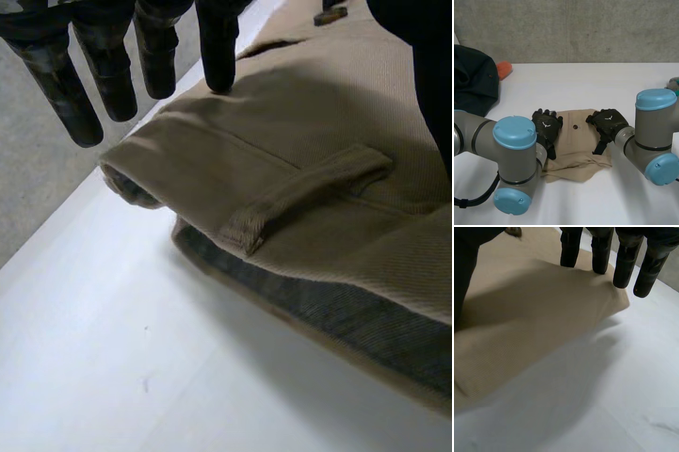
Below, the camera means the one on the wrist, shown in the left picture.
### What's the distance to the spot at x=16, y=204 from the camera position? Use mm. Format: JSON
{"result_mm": 592}

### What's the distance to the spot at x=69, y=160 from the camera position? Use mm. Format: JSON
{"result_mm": 618}

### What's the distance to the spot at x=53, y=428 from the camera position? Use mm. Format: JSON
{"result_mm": 201}

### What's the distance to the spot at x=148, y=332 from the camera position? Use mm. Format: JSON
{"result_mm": 205}

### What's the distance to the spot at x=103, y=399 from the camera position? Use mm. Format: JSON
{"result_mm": 191}

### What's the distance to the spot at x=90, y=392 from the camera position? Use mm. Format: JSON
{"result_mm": 202}

